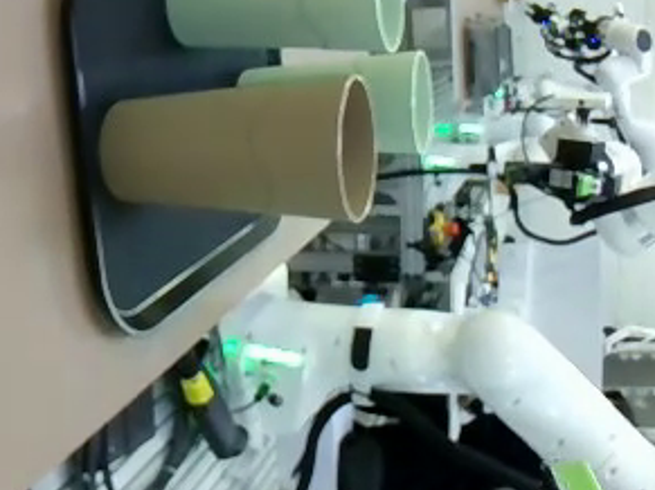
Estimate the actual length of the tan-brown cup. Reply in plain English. Lengthwise, the tan-brown cup comes in at around 0.172 m.
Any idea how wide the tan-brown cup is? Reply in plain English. From the image, the width of the tan-brown cup is estimated at 0.073 m.
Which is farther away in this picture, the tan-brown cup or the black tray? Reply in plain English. Of the tan-brown cup and the black tray, the more remote from the camera is the black tray.
